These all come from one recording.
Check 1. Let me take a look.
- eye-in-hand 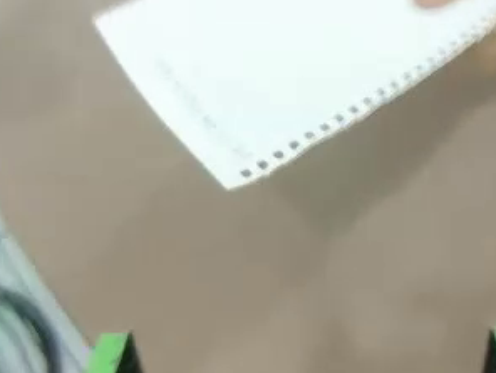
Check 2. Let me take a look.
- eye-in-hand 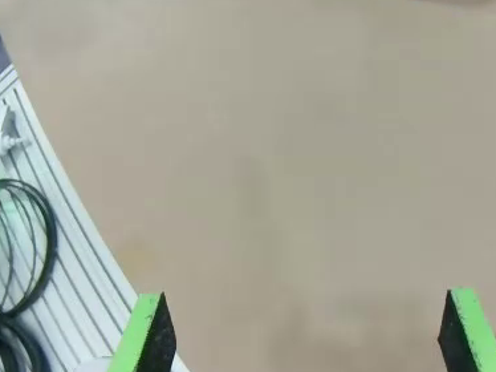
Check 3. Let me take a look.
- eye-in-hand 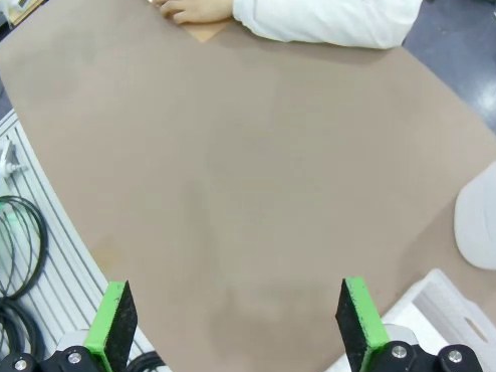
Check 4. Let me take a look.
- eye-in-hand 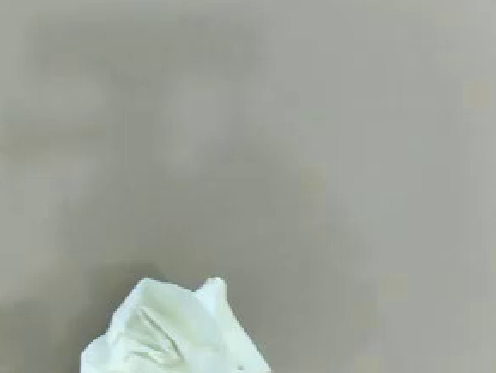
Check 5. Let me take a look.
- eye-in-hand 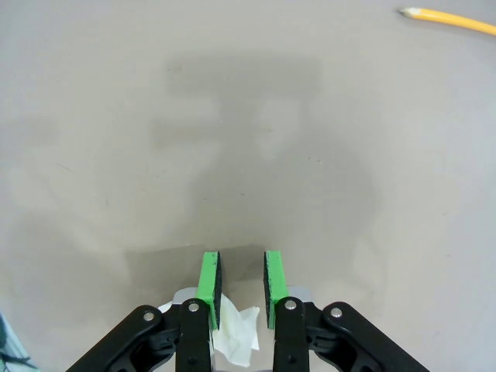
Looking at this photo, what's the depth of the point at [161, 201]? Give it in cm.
14.9
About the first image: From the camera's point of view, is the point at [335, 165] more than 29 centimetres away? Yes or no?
Yes.
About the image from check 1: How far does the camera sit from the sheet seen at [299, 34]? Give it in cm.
30.8
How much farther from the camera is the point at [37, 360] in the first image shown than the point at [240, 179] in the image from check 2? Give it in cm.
17.1
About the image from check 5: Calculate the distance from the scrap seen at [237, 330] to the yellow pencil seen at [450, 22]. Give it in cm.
23.9
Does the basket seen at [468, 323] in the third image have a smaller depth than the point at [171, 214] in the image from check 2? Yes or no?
Yes.
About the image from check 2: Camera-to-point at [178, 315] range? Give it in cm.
49.0
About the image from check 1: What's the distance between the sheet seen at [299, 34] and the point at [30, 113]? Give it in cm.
37.4
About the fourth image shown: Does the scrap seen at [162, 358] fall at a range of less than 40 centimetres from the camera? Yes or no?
Yes.
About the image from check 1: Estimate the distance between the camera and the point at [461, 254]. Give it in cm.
42.4
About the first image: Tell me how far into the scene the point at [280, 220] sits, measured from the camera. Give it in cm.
47.6
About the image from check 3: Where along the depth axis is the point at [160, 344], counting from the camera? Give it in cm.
44.7
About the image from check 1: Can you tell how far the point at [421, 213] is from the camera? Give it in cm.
44.1
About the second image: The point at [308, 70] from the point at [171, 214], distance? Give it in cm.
22.1
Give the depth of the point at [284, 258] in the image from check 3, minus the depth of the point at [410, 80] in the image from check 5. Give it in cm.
33.0
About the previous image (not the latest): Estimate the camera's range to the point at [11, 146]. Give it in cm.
21.1
